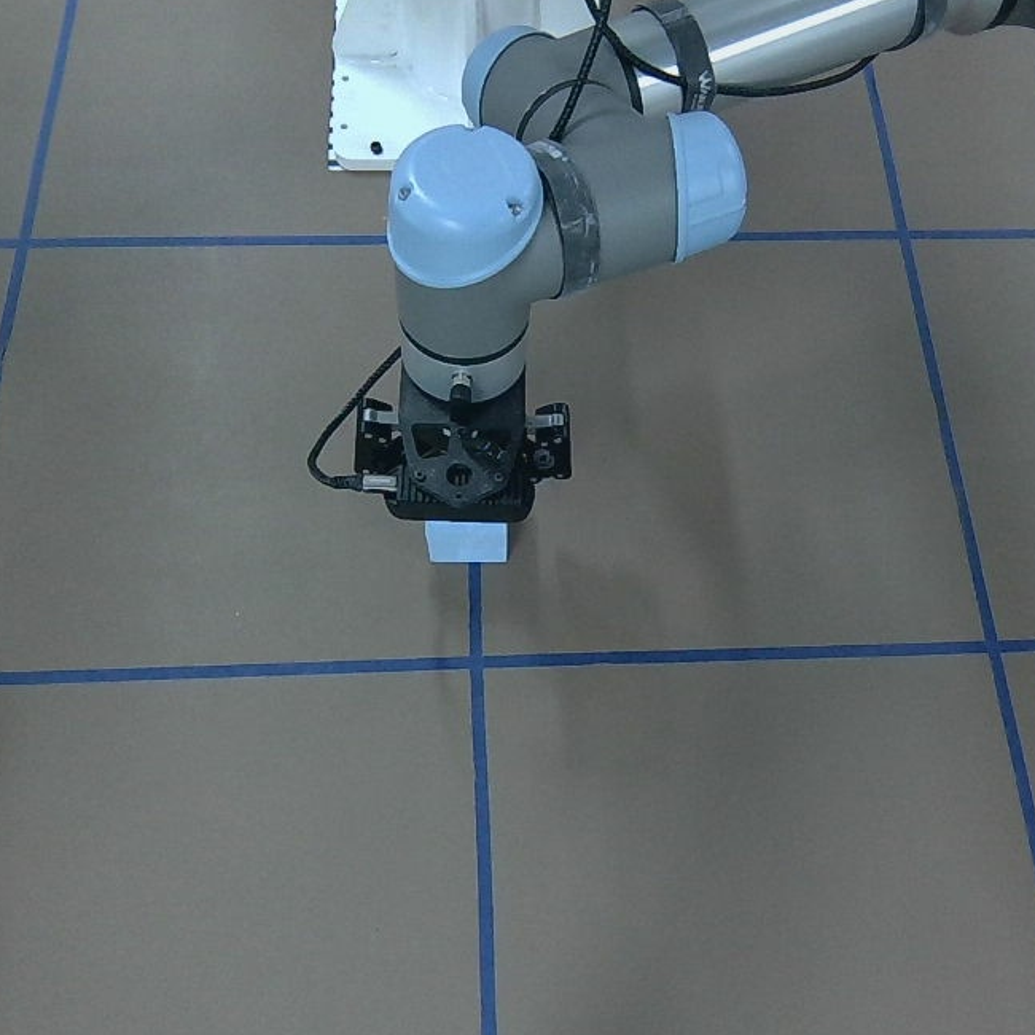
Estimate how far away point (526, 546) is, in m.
0.877
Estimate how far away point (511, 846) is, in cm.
77.9
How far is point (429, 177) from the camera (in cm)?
53.0
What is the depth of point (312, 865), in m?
0.772
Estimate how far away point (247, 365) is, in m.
0.931
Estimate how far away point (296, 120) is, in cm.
104.0
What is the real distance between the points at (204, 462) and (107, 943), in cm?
36.5
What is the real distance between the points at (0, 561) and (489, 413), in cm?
44.4
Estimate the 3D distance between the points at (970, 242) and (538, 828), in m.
0.667
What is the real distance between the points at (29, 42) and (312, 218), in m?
0.352
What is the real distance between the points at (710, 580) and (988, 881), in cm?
29.4
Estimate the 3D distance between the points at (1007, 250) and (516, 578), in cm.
56.1
